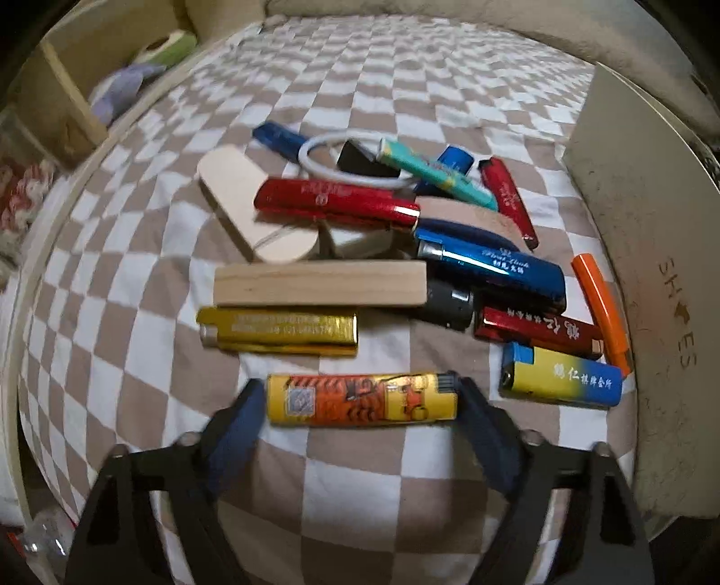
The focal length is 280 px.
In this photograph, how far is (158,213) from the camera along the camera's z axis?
156 mm

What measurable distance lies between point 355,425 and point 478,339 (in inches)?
2.65

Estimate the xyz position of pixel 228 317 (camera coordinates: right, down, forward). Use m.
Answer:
(-0.059, 0.004, 0.117)

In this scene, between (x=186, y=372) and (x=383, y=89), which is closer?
(x=186, y=372)

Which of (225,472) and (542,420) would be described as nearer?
(225,472)

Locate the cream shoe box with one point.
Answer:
(648, 253)

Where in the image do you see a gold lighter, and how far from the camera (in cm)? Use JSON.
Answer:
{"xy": [278, 331], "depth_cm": 11.5}

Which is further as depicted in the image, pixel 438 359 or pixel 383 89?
pixel 383 89

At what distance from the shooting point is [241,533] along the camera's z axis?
8.6cm

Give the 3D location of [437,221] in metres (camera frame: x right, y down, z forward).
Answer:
(0.038, -0.041, 0.122)

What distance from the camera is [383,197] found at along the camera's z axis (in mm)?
121

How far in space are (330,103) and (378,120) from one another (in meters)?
0.06

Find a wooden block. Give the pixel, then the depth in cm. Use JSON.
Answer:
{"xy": [319, 284], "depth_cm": 11.3}

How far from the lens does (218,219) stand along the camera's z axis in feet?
0.48

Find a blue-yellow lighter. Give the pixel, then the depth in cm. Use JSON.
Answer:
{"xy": [561, 375], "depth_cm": 10.0}

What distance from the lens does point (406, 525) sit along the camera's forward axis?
0.291 ft

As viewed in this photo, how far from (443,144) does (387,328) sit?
16.2cm

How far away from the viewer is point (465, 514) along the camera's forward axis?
0.09m

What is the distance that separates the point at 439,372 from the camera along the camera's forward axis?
0.352ft

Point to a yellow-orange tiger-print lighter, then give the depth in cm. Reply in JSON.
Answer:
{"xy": [361, 399], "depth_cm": 10.3}

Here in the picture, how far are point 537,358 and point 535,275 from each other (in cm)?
3.9

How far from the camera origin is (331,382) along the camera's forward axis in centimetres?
10.7
